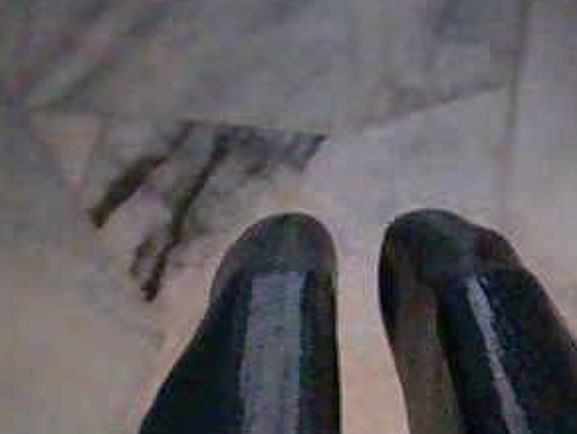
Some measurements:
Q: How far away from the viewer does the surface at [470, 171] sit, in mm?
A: Approx. 647 millimeters
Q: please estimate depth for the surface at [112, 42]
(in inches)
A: Approx. 27.8 inches
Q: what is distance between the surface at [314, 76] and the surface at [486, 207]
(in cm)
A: Approx. 17.8 centimeters
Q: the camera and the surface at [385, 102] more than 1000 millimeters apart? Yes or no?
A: No
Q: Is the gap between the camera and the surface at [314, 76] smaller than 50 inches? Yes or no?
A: Yes
